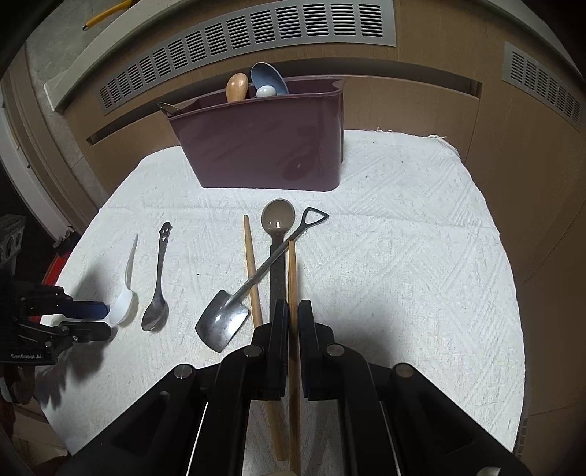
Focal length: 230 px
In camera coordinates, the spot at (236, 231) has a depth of 212 mm.
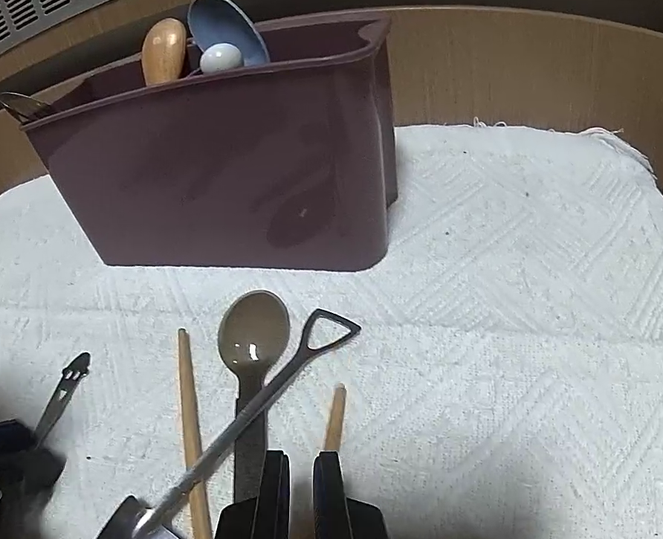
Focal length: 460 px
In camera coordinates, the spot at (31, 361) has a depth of 210 mm.
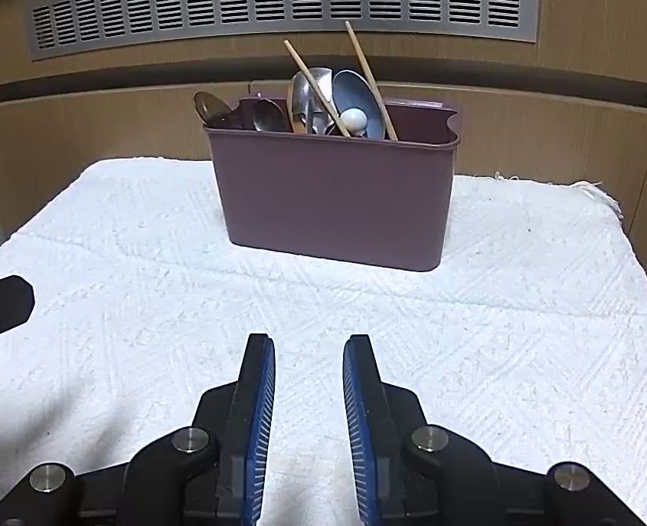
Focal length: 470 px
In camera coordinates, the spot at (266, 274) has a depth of 362 mm.
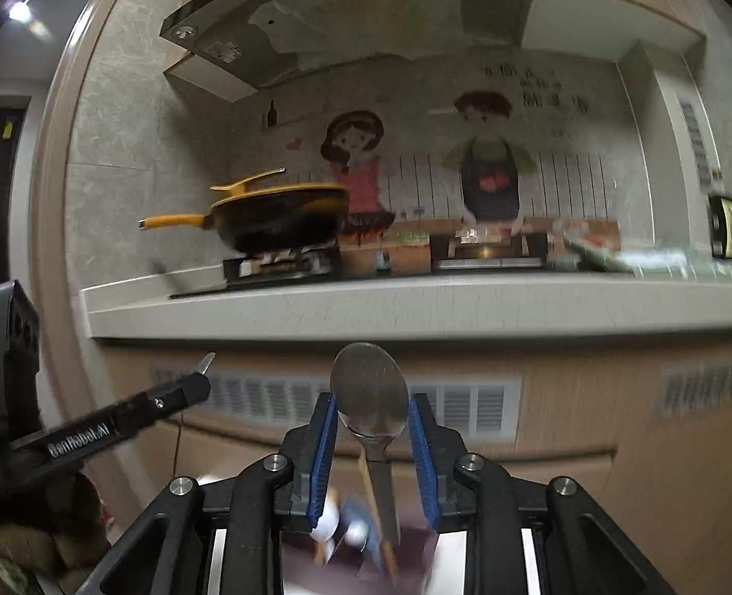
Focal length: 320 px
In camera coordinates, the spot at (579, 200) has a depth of 718 mm.
